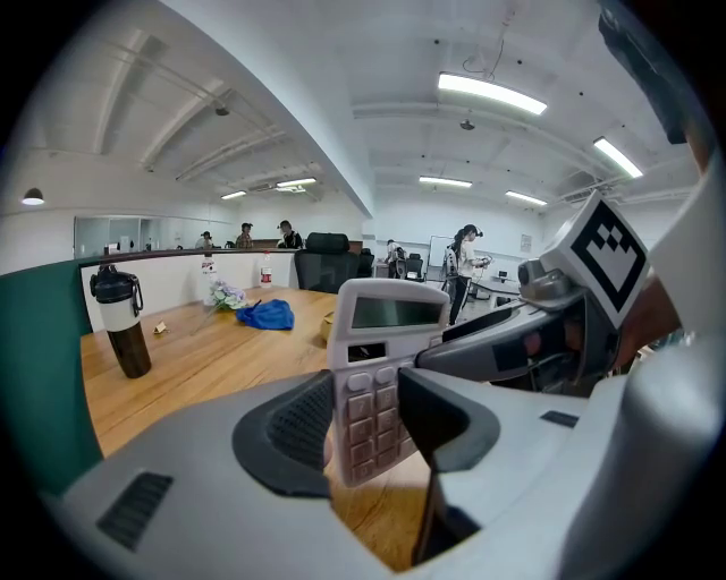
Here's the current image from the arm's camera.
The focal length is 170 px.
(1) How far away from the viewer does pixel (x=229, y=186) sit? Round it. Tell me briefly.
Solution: Roughly 159 in.
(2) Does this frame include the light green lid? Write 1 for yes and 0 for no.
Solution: 0
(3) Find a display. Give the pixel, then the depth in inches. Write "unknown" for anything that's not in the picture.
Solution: (x=391, y=312), 4 in
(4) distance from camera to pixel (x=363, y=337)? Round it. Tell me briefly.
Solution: 4 in from the camera.
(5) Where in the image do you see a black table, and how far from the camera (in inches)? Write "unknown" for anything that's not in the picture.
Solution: unknown
